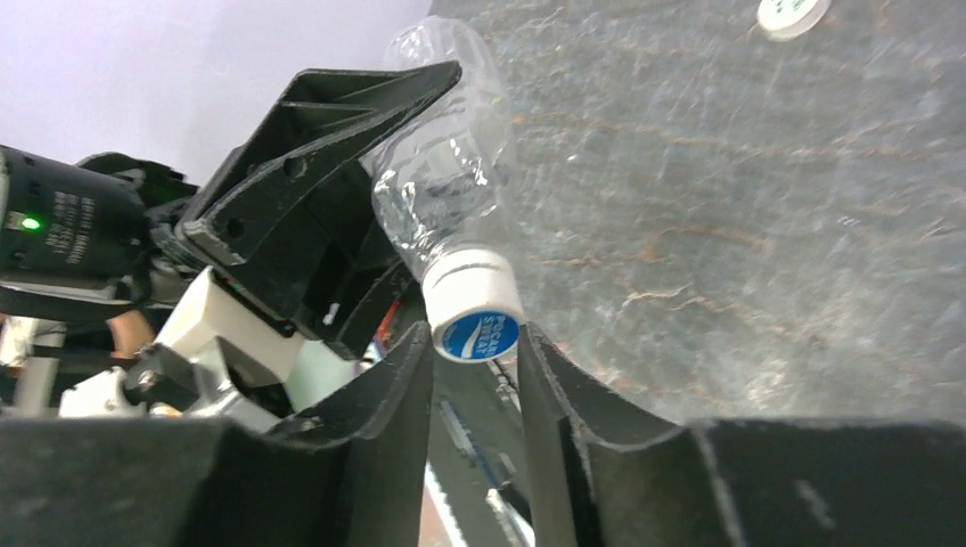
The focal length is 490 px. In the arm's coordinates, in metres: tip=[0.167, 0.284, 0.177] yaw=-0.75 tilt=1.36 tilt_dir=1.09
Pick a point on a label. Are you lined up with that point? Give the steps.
Label: at (481, 335)
Where the gripper would land if lowered vertically: (479, 331)
Gap right in the picture: about 0.000 m
Gap up in the picture: about -0.001 m
Picture right, in the arm's axes = (cos(yaw), sin(yaw)) = (cos(-0.75), sin(-0.75)) = (0.732, -0.682)
Picture up, in the arm's axes = (-sin(yaw), cos(yaw)) = (0.682, 0.732)
Move = gap right * picture right + gap up * picture up = 0.000 * (0.732, -0.682) + (-0.001) * (0.682, 0.732) = (-0.001, -0.001) m
Goal = tip + move = (0.167, 0.284) + (-0.001, -0.001) = (0.166, 0.283) m
Length of the move = sqrt((-0.001)^2 + (-0.001)^2) = 0.001 m
Lined up (within 0.02 m)? 0.001 < 0.02, so yes
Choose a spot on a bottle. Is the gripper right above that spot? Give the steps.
Bottle: at (441, 165)
Where the gripper would land if lowered vertically: (479, 331)
Gap right in the picture: about -0.010 m
Gap up in the picture: about 0.059 m
Picture right, in the arm's axes = (cos(yaw), sin(yaw)) = (cos(-0.75), sin(-0.75)) = (0.732, -0.682)
Picture up, in the arm's axes = (-sin(yaw), cos(yaw)) = (0.682, 0.732)
Move = gap right * picture right + gap up * picture up = -0.010 * (0.732, -0.682) + 0.059 * (0.682, 0.732) = (0.033, 0.050) m
Goal = tip + move = (0.167, 0.284) + (0.033, 0.050) = (0.200, 0.334) m
Length of the move = sqrt(0.033^2 + 0.050^2) = 0.060 m
Lined up (within 0.02 m)? 0.060 >= 0.02, so no
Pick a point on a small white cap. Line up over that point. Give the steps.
Small white cap: at (790, 22)
Where the gripper would land if lowered vertically: (479, 331)
Gap right in the picture: about 0.066 m
Gap up in the picture: about 0.176 m
Picture right, in the arm's axes = (cos(yaw), sin(yaw)) = (cos(-0.75), sin(-0.75)) = (0.732, -0.682)
Picture up, in the arm's axes = (-sin(yaw), cos(yaw)) = (0.682, 0.732)
Move = gap right * picture right + gap up * picture up = 0.066 * (0.732, -0.682) + 0.176 * (0.682, 0.732) = (0.168, 0.084) m
Goal = tip + move = (0.167, 0.284) + (0.168, 0.084) = (0.335, 0.368) m
Length of the move = sqrt(0.168^2 + 0.084^2) = 0.188 m
Lined up before the move (within 0.02 m)? 0.188 >= 0.02, so no
